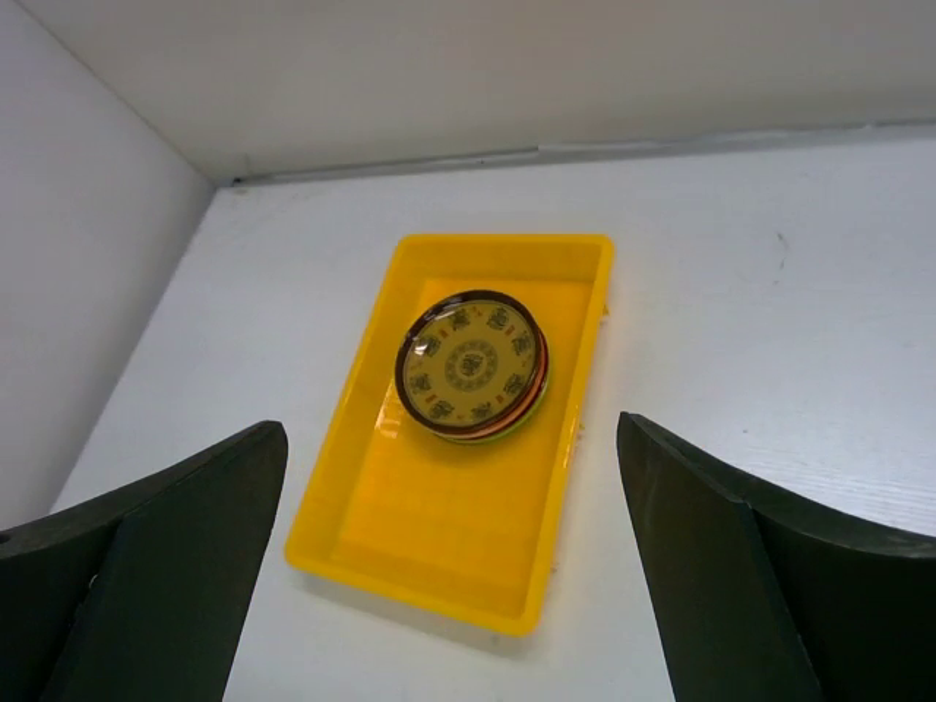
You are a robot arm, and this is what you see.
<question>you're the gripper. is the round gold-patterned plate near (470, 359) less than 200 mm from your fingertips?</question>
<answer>no</answer>
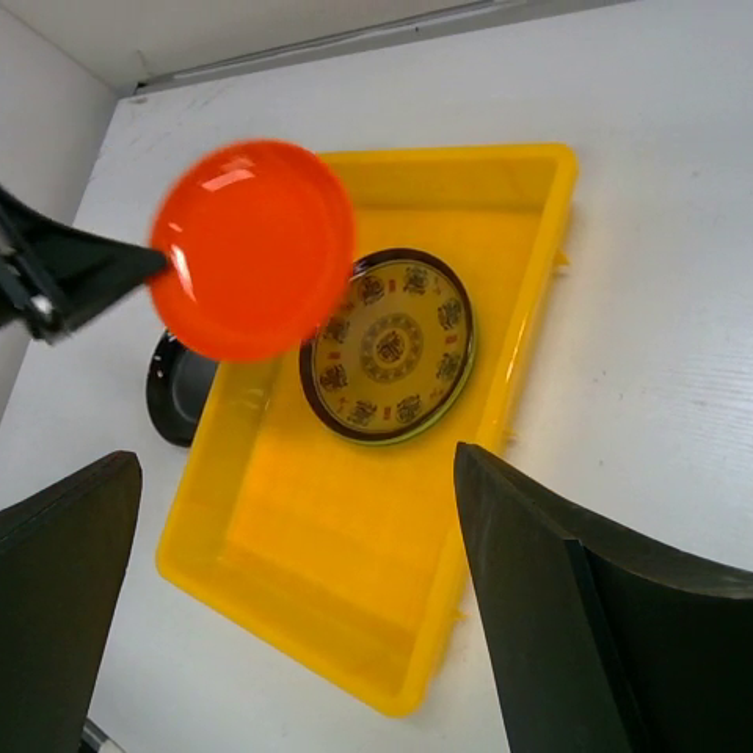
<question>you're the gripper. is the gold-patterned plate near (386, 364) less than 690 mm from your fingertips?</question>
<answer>yes</answer>
